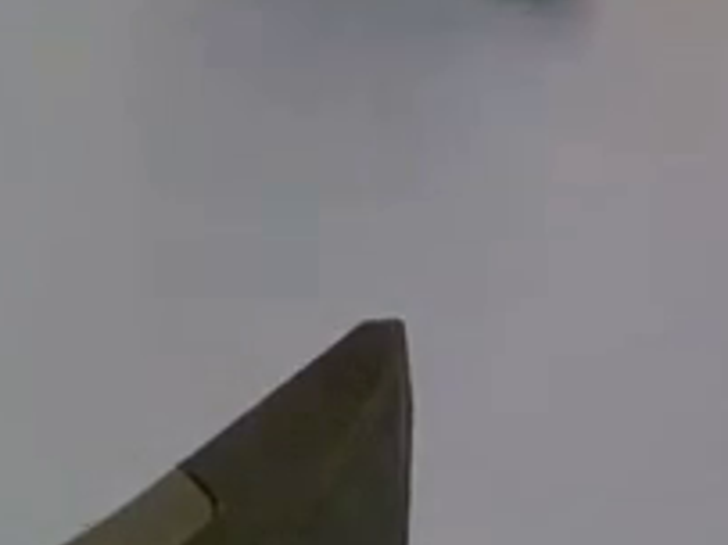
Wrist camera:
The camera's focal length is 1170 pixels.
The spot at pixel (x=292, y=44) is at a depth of 0.398 metres.
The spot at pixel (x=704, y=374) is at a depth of 0.337 metres.
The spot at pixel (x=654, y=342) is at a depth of 0.341 metres.
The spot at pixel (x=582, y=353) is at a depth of 0.337 metres.
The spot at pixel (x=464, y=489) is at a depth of 0.309 metres.
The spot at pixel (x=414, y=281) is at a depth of 0.346 metres.
